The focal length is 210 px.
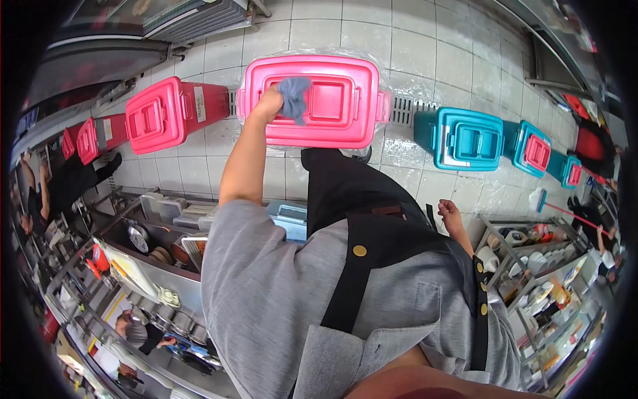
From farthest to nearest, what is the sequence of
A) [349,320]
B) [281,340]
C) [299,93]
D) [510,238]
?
[510,238] → [299,93] → [349,320] → [281,340]

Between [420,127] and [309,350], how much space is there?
3.971 feet

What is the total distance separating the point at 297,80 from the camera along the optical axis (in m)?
0.43

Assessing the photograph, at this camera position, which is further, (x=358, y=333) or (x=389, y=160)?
(x=389, y=160)

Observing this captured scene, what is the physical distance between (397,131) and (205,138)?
4.194ft

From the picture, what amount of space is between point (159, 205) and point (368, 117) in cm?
150.4

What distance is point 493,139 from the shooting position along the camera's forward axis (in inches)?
27.20

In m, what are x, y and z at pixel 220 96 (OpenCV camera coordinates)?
(-0.645, -0.645, 1.047)

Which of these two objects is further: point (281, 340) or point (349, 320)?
point (349, 320)

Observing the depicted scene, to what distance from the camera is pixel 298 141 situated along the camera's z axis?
0.70m

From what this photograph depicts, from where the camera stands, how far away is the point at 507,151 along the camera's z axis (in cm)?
76.0

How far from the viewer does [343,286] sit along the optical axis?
7.31 inches

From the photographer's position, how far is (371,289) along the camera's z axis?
198 millimetres

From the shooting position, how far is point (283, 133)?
2.136ft

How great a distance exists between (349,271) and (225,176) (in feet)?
0.94

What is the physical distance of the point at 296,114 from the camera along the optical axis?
19.58 inches

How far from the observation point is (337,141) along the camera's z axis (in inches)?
25.96

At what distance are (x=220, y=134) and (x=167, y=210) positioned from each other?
66.2 centimetres

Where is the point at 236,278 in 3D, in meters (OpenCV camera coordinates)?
(-0.083, 0.075, 0.171)

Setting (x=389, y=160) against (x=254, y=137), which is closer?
(x=254, y=137)

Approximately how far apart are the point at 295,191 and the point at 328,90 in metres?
0.83

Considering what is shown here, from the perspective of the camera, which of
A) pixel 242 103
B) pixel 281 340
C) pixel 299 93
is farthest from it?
pixel 242 103

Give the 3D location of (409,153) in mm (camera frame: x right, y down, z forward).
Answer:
(551, -295, 1206)
